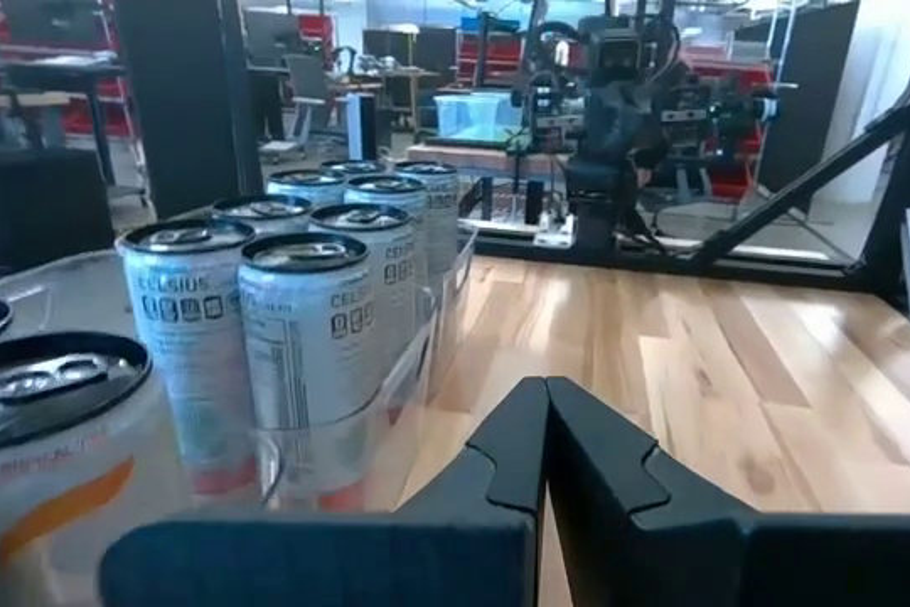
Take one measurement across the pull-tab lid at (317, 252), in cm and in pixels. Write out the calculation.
Actual size ≈ 5.2 cm
Endpoints: (243, 252), (366, 252)
Size in the image = 366 - 243 = 123 px
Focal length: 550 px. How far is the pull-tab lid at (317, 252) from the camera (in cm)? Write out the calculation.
Depth = focal length × actual size / size in the image = 550 × 5.2 / 123 = 23.3 cm
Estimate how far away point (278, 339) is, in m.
0.23
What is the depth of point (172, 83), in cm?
223.4
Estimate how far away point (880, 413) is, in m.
0.43
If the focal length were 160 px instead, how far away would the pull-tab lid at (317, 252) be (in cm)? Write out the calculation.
Depth = focal length × actual size / size in the image = 160 × 5.2 / 123 = 6.8 cm
